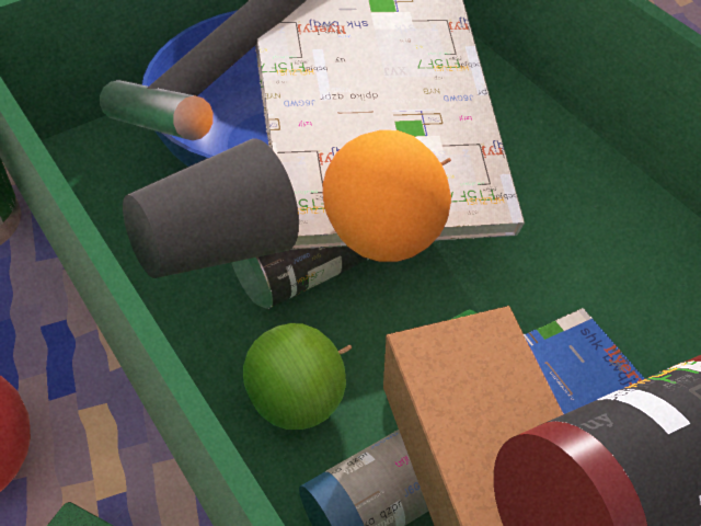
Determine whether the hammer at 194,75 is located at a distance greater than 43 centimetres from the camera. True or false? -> true
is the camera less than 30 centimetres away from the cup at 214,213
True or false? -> false
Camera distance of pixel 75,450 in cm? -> 54.7 centimetres
